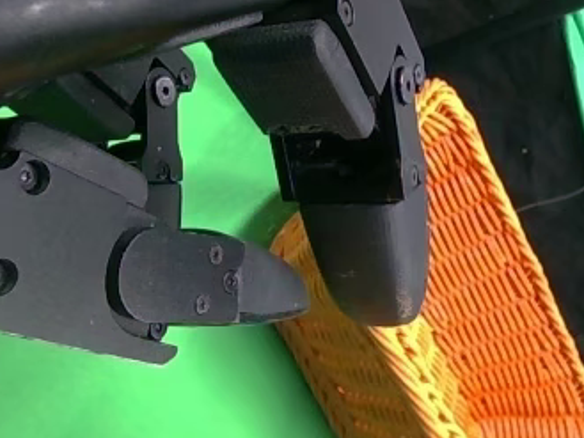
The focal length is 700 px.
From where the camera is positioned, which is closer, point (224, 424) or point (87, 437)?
point (87, 437)

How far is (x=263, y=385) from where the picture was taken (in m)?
0.353

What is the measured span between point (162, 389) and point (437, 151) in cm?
23.4

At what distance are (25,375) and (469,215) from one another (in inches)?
11.72

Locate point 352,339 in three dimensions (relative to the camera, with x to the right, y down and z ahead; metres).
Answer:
(0.028, 0.055, 0.321)

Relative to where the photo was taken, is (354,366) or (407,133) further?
(354,366)

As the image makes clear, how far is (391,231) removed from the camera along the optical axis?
13.4 cm

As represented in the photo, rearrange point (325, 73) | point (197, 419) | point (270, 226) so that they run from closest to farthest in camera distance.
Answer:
point (325, 73), point (197, 419), point (270, 226)

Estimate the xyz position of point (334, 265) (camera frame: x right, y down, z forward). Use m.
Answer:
(0.009, 0.009, 0.145)

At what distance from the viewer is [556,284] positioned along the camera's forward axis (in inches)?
36.78

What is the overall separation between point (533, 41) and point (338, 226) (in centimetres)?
73.6

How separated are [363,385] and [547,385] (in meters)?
0.206

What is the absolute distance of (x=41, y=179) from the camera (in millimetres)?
92

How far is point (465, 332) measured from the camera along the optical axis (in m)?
0.483

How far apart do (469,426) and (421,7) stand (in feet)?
1.716

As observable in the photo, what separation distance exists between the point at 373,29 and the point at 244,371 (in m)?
0.250

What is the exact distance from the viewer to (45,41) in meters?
0.063

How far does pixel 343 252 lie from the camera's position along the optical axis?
5.55 inches

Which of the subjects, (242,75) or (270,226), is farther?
(270,226)

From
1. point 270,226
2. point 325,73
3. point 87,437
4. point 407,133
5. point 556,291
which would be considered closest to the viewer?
point 325,73

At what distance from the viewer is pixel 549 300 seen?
1.525ft

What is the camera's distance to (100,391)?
277 millimetres

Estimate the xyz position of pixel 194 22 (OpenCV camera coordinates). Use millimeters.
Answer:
(-11, -22, 77)
